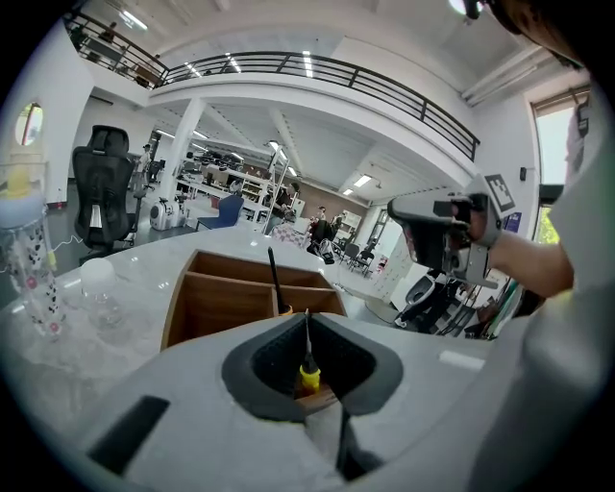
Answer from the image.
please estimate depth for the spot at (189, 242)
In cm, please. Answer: 48.7
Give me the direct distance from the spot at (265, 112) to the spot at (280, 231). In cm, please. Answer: 272.3
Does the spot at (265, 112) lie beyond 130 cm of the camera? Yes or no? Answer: Yes
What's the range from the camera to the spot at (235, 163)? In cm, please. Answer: 211.8
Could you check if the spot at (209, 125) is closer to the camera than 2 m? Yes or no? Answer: No
